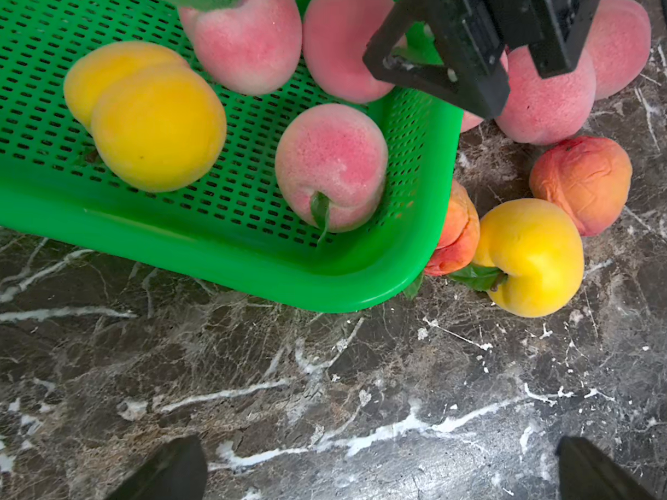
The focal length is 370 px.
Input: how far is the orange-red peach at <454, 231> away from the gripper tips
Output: ~6.7 inches
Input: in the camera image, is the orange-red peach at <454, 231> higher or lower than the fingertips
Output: higher
